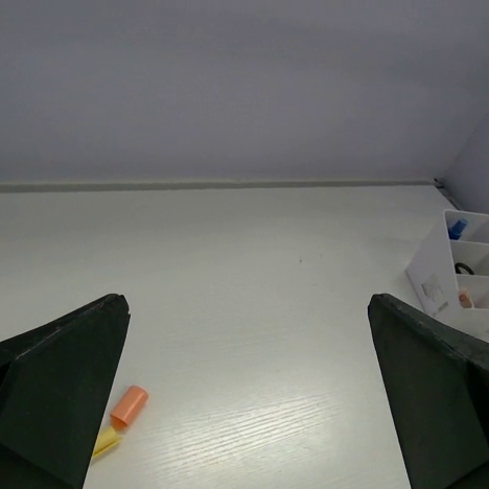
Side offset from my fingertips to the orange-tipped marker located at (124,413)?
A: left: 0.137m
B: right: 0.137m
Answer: A
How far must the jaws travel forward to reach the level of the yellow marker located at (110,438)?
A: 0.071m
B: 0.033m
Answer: B
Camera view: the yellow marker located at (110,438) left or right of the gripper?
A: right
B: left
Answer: B
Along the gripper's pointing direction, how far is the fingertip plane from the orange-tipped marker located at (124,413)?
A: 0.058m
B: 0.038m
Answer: A
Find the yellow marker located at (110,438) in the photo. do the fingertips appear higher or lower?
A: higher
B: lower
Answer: A
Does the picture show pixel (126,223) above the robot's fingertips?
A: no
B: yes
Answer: B
